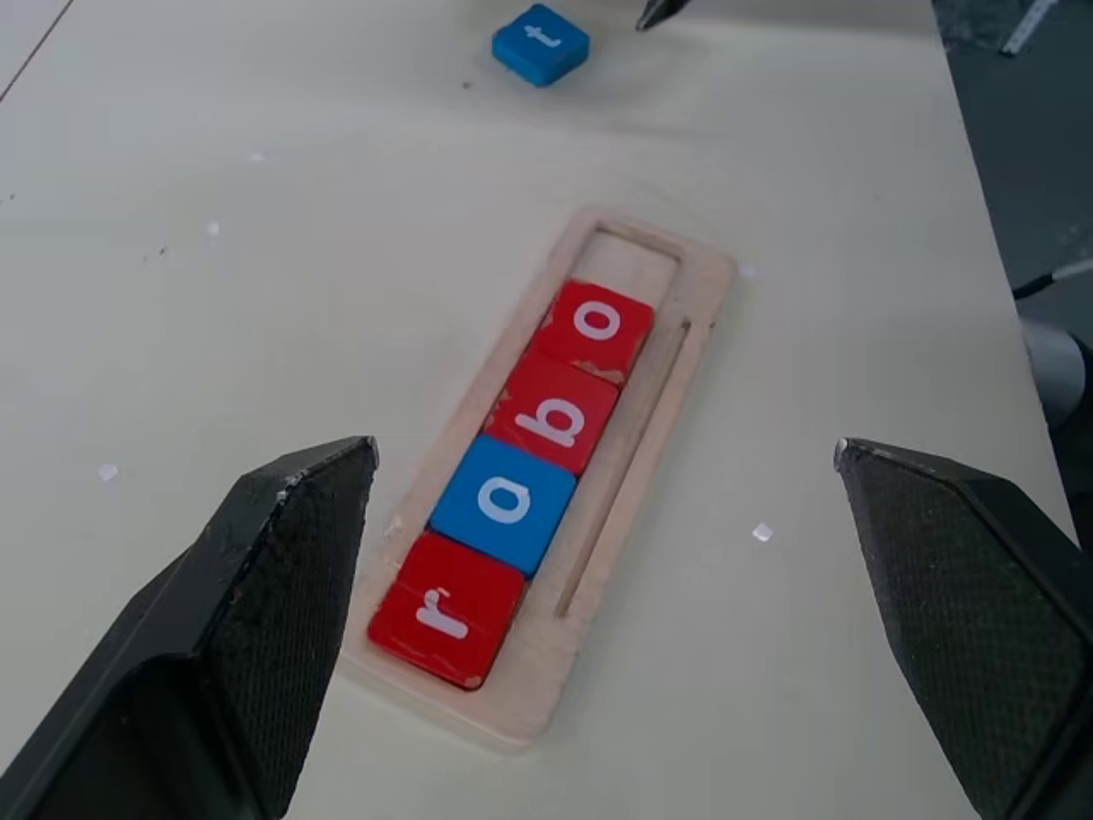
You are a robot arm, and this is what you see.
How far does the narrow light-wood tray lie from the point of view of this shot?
About 225 millimeters.
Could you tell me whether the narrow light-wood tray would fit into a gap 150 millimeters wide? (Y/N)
Y.
